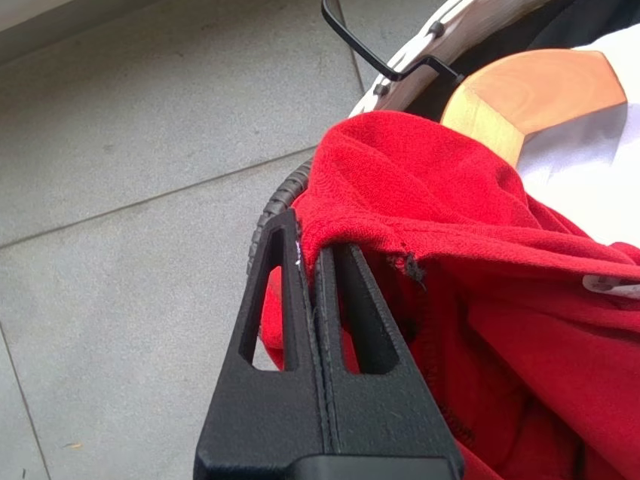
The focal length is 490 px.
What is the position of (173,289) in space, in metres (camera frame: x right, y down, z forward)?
(-0.204, 0.069, 0.657)

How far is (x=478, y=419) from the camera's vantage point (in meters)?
0.193

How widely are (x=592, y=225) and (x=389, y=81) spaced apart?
0.453 ft

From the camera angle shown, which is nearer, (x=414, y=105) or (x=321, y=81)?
(x=414, y=105)

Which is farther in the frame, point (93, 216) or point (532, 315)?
point (93, 216)

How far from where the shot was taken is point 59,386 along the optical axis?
27.08 inches

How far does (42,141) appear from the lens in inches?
25.45

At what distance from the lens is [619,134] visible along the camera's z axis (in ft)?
0.925

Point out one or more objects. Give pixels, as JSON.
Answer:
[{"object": "garment", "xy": [454, 216]}]

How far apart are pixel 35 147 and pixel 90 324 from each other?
0.265m

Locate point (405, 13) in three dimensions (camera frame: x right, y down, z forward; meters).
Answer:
(0.100, -0.270, 0.602)

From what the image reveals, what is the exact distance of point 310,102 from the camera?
0.617m

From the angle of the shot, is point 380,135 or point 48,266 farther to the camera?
point 48,266

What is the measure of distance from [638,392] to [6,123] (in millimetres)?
756

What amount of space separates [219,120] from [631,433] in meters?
0.555

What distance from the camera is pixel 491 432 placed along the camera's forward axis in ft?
0.641

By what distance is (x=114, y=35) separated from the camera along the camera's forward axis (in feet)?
2.038

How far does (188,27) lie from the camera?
61.5cm
